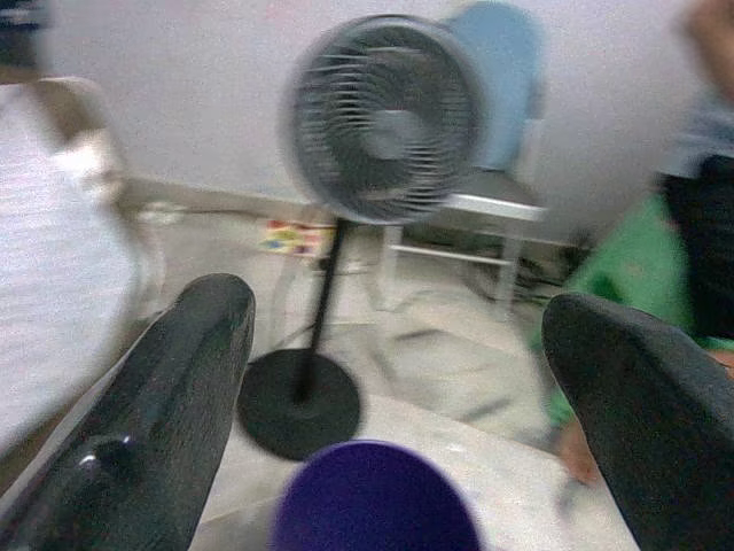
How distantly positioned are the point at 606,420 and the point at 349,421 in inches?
38.06

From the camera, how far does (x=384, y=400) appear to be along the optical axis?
1099mm

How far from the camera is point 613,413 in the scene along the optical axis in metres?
0.077

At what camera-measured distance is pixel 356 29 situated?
52.3 cm

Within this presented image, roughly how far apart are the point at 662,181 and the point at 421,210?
2.240ft

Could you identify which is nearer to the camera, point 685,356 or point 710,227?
point 685,356

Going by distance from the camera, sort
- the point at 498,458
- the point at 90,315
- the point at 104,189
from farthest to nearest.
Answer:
the point at 498,458 > the point at 104,189 > the point at 90,315

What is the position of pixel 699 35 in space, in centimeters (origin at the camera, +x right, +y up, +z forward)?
(60.6, 44.9, 86.3)

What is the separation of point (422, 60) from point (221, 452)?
0.556 metres

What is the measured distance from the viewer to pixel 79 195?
0.280 meters

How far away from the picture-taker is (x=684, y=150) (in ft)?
3.160

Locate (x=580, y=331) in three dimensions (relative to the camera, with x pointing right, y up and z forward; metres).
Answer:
(0.040, -0.010, 0.089)

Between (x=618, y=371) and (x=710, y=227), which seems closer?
(x=618, y=371)

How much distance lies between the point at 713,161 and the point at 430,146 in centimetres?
65.7

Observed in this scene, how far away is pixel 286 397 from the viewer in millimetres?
1001

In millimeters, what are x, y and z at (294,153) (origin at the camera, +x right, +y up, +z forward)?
(-96, 154, 580)

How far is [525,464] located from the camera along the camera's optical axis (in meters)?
1.066

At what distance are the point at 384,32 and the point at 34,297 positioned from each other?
1.501 ft

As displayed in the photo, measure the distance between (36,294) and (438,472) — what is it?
0.565 meters

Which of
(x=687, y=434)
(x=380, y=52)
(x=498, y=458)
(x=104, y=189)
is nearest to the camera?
(x=687, y=434)

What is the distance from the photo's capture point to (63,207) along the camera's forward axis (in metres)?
0.253

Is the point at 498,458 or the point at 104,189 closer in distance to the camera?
the point at 104,189

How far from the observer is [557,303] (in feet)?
0.319
